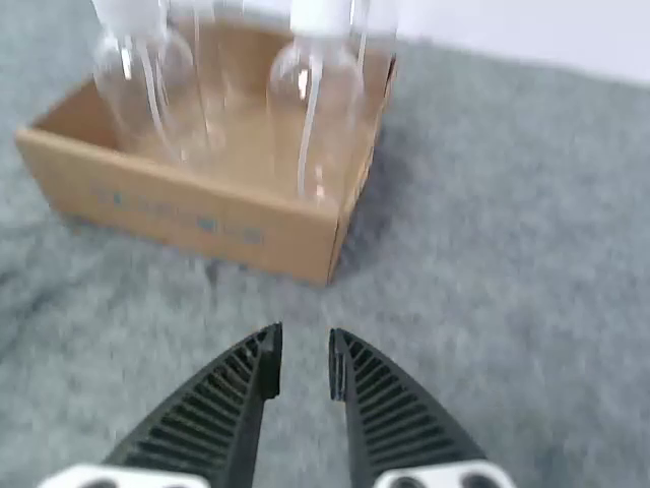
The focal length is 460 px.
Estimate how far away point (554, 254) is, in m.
0.257
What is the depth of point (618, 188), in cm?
29.8
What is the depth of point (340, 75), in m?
0.185
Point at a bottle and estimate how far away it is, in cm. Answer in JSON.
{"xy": [145, 73], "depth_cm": 19.0}
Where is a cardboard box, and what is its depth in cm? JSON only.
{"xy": [229, 214], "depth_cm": 21.6}
